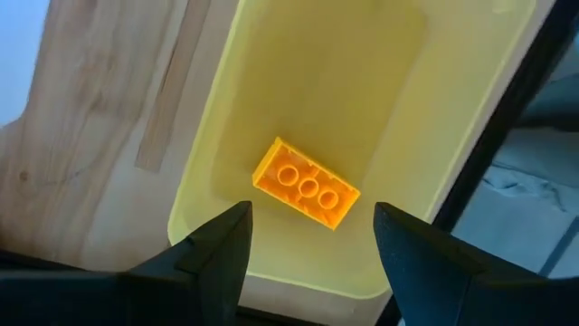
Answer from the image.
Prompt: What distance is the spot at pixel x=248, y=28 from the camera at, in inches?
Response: 7.2 in

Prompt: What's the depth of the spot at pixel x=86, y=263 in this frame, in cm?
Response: 20.6 cm

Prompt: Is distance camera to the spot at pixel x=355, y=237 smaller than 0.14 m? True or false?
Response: False

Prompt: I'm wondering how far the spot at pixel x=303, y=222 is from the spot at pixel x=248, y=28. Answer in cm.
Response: 13.5 cm

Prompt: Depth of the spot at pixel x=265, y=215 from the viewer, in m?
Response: 0.208 m

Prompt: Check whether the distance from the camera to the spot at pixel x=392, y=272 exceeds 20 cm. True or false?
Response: False

